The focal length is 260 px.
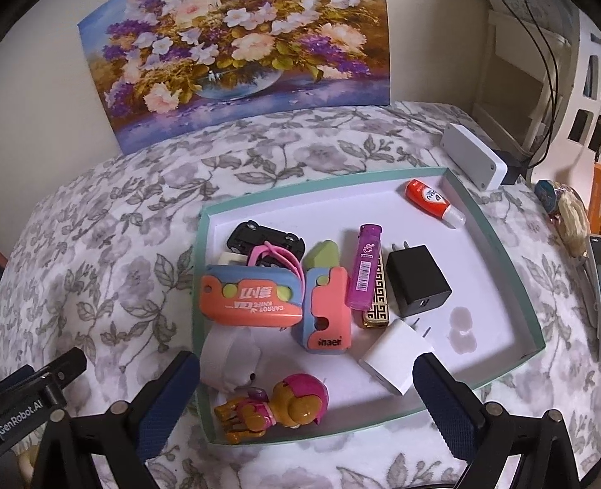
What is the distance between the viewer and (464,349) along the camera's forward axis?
0.560ft

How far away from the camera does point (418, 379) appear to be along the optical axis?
9.0 centimetres

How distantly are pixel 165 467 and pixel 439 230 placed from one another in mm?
355

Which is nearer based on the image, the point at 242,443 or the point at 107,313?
the point at 242,443

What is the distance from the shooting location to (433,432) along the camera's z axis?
137 mm

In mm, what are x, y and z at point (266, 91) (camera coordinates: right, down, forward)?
(-63, -286, 415)

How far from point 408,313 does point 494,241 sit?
0.412 feet

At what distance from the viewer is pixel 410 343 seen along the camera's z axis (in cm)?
15.8

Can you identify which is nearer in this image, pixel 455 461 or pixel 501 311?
pixel 455 461

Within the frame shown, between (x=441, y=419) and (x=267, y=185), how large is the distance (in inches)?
11.74

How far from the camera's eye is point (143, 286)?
0.250 m

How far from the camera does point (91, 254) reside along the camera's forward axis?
29.9 centimetres

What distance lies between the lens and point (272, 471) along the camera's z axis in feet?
0.444

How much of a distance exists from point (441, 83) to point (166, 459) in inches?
30.15

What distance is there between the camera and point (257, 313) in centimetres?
15.8

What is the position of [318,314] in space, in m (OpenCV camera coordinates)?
(0.014, 0.052, 0.187)

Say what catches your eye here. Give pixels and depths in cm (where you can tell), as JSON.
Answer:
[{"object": "black toy car", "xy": [264, 238]}, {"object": "purple lighter", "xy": [366, 268], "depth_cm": 19.7}, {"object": "teal-rimmed white tray", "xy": [501, 253], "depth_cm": 19.6}, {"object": "white box", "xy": [473, 155], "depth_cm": 27.7}, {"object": "black charger", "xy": [416, 280], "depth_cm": 18.4}, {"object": "flower painting", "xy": [237, 54]}]

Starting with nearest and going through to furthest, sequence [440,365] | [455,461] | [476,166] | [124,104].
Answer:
[440,365] → [455,461] → [476,166] → [124,104]
